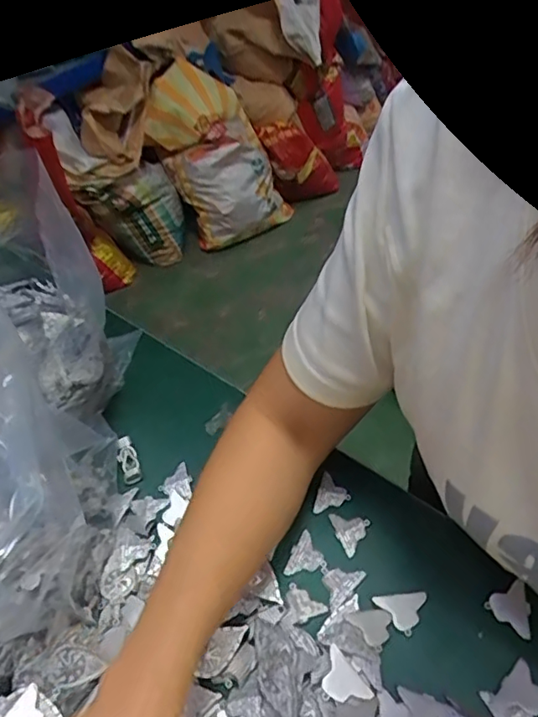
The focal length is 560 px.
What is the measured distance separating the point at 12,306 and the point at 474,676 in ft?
1.510

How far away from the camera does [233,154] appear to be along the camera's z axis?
71.42 inches

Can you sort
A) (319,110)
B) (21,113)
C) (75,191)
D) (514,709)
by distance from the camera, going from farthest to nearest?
(319,110) > (75,191) > (21,113) > (514,709)

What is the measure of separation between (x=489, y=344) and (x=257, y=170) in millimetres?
1755

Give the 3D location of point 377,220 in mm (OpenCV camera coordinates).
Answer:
(57, -72, 292)

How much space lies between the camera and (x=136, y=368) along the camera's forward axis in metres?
0.595

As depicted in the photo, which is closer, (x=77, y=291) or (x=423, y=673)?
(x=423, y=673)

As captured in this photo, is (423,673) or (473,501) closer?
(473,501)

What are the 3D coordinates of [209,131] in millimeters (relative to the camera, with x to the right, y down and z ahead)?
(-189, -716, 1763)

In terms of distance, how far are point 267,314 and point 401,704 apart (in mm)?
1370

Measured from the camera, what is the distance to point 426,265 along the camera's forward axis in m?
0.272

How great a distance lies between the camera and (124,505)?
469 mm

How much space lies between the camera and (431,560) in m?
0.405

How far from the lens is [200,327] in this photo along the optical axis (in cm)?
169.5

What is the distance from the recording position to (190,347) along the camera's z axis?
1.629 metres

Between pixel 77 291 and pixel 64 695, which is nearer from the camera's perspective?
pixel 64 695

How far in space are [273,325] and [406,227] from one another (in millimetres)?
1387

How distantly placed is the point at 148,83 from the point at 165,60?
128 millimetres

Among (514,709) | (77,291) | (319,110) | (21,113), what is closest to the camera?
(514,709)

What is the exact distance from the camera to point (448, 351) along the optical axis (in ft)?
0.920

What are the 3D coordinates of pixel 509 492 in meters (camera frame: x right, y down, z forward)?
(0.114, 0.064, 0.266)

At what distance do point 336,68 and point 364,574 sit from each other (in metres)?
1.948

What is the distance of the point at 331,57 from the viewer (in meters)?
1.907
